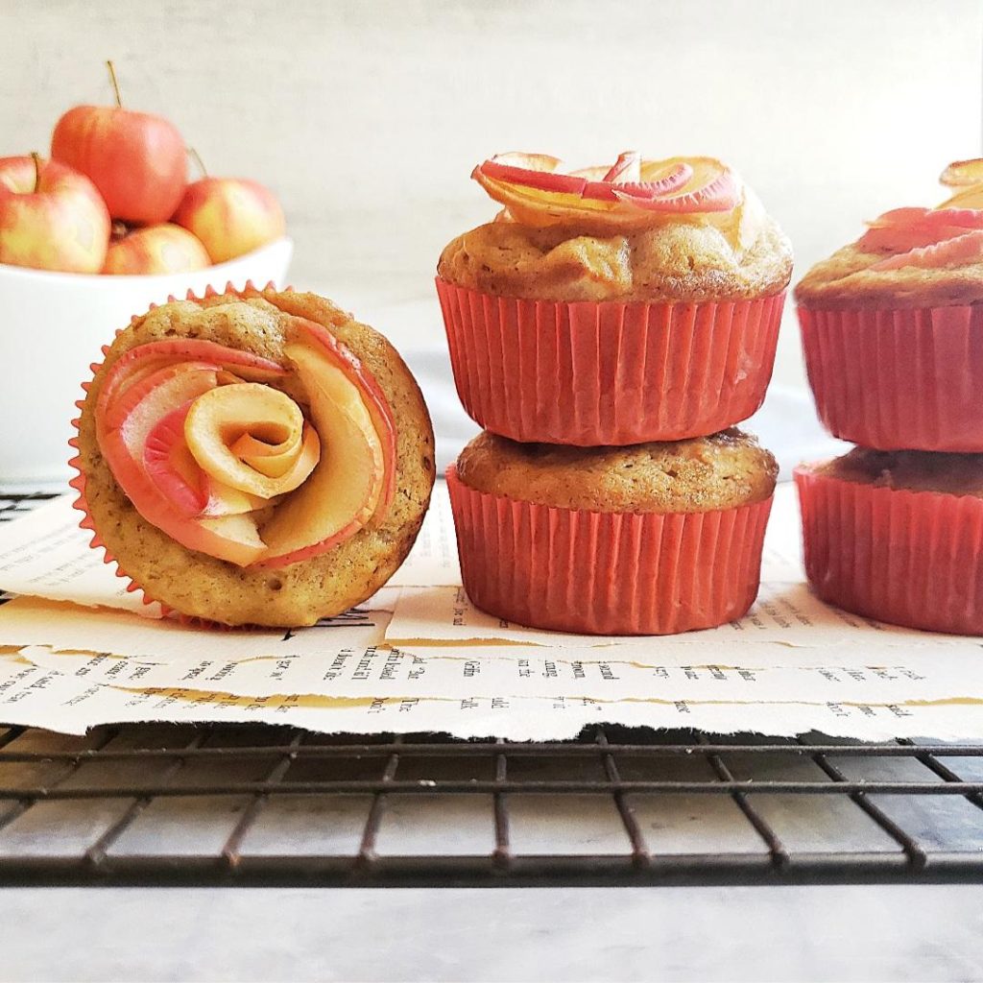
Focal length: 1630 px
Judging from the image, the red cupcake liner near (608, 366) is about 6.5 centimetres long.
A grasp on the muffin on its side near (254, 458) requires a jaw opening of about 7.0 centimetres.
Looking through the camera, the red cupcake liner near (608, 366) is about 32.7 centimetres away.
